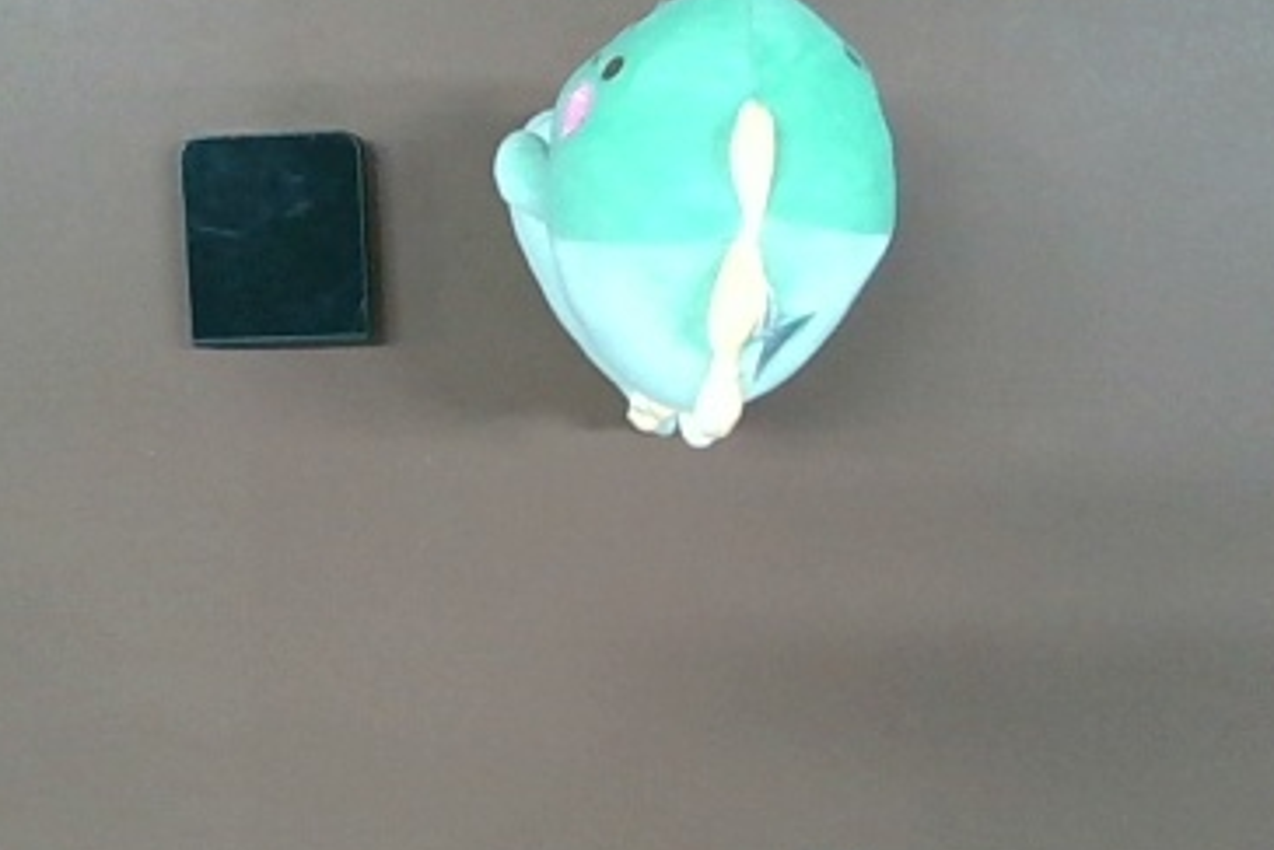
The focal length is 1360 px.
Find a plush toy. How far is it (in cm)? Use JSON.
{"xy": [701, 194], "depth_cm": 36.8}
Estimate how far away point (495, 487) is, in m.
0.57
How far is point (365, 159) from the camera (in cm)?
54.5
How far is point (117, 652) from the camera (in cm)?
58.1
